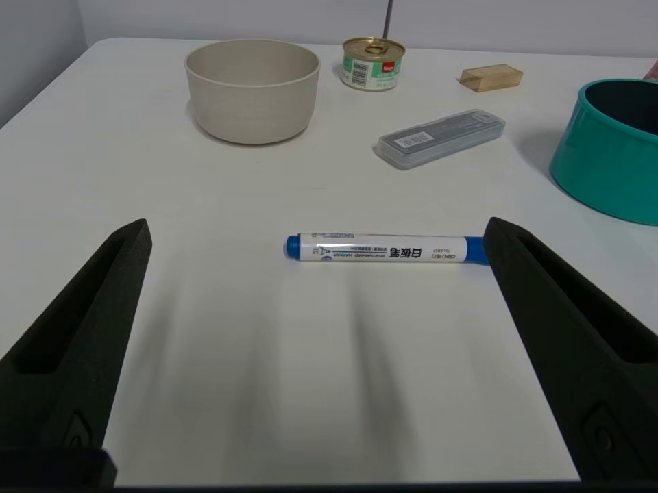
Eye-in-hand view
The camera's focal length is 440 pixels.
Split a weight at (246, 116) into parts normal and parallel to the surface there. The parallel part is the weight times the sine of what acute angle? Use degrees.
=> 78
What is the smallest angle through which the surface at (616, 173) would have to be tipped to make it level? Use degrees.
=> 84
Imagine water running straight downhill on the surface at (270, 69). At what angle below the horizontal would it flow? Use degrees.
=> 78
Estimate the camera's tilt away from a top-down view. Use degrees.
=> 50
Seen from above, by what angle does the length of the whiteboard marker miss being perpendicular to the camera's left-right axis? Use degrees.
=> 81
